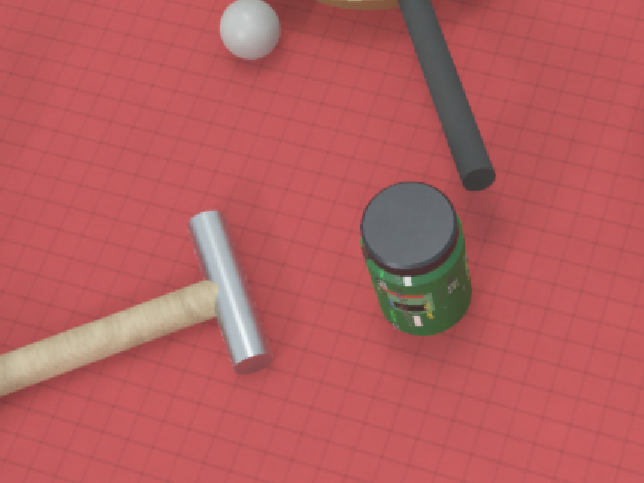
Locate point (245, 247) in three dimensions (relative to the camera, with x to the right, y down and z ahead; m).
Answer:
(-0.051, 0.004, 0.872)

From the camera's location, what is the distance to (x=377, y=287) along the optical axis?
0.777 meters

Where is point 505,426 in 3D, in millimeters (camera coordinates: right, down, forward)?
(115, 116, 787)

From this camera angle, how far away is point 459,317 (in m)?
0.813

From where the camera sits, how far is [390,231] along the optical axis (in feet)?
2.423

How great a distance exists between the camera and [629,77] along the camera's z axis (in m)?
0.880

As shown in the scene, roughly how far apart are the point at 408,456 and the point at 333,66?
296mm

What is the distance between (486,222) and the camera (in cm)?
85.0

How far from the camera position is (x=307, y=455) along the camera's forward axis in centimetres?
80.2

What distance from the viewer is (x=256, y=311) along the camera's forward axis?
2.728ft

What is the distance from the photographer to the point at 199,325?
85.3 cm
